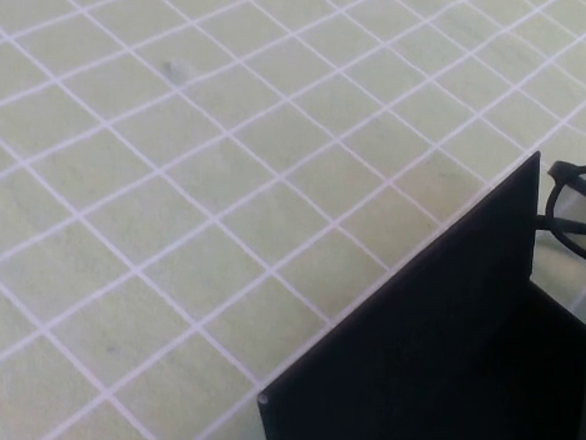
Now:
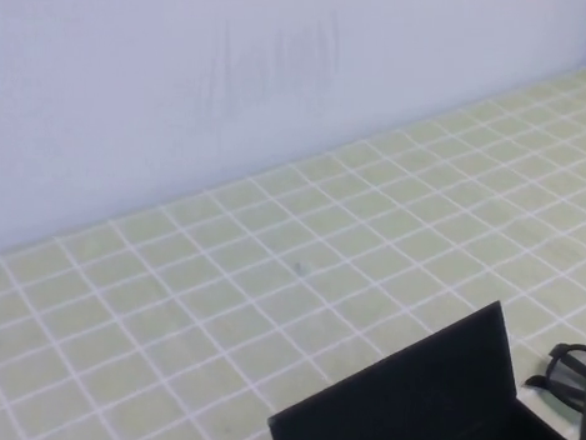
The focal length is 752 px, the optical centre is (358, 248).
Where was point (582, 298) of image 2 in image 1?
[545, 122]
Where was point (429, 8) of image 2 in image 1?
out of view
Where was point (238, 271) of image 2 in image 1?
[72, 74]
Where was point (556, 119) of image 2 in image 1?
out of view
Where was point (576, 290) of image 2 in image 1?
[537, 111]
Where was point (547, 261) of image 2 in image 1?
[496, 70]
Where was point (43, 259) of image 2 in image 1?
out of view
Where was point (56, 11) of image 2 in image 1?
out of view
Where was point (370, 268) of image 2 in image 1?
[274, 74]
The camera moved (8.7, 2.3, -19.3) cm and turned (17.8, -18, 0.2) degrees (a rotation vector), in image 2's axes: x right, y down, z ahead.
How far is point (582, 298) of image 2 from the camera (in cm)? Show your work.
In image 1: (545, 122)
Lens distortion: small
With the camera's turn undone = (545, 122) rotated by (-17.8, 18, -0.2) degrees = (827, 357)
Parallax in x = 827 - 582 = 245 px
Pixels from centre = 827 - 358 = 469 px
Depth = (focal length · move right - pixels from centre · move ahead) / parallax = (752 · 8.7 - 469 · (-19.3)) / 245 = (6542.4 - (-9051.7)) / 245 = 15594.1 / 245 = 63.6 cm
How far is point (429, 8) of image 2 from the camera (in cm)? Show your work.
In image 1: out of view, so can't triangulate
Estimated depth ≈ 79.6 cm
